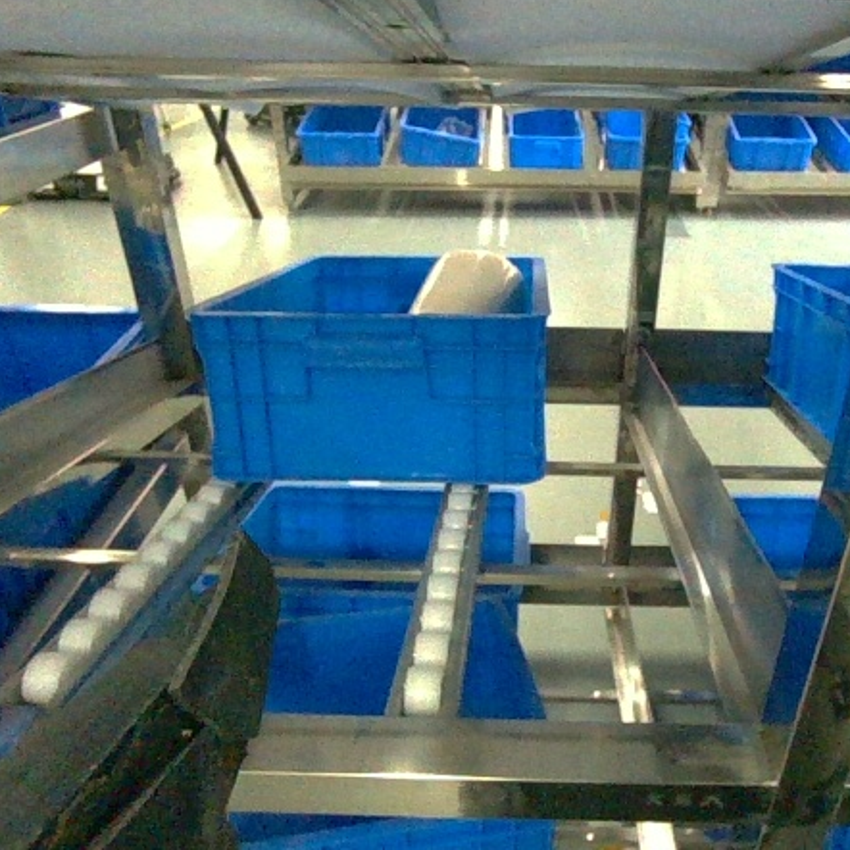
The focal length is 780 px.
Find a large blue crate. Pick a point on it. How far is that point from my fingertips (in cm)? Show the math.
Where the fingertips would meet: pixel (602, 580), depth ≈ 10.0 cm
Large blue crate: pixel (333, 387), depth ≈ 70.3 cm
Forward = object depth - fingertip depth = 70.3 - 10.0 = 60.3 cm
Right of the fingertips ≈ -19.1 cm
Down from the fingertips ≈ -3.8 cm
Straight-line distance = sqrt(forward^2 + right^2 + down^2) = sqrt(60.3^2 + (-19.1)^2 + (-3.8)^2) = 63.4 cm
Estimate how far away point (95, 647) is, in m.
0.517
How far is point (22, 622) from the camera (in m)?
0.896
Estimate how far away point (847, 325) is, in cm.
84.1
